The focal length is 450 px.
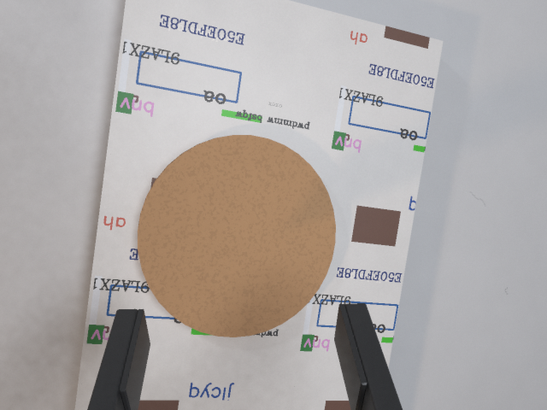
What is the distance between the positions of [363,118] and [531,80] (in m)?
0.112

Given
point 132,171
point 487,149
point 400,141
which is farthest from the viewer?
point 487,149

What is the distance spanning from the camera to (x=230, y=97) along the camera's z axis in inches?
7.42

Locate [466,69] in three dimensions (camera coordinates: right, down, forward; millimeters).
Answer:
(100, -71, 240)

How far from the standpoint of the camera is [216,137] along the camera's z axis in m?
0.188

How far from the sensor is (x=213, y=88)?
0.186m

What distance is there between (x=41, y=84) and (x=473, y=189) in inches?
8.59

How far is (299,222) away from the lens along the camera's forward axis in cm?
20.0

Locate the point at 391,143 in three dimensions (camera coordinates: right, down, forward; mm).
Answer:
(55, -29, 216)

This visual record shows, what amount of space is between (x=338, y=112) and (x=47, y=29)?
0.420 ft

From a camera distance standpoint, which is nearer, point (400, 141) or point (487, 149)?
point (400, 141)

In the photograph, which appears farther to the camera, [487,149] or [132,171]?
[487,149]

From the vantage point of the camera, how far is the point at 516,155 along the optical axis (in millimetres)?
256

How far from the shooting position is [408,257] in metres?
0.239

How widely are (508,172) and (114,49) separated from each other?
8.45 inches

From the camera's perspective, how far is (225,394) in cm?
20.1

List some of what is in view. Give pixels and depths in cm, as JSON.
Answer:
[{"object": "coaster", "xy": [236, 236], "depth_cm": 19.1}, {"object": "book", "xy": [299, 103], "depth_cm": 19.9}]

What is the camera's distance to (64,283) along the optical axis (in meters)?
0.184
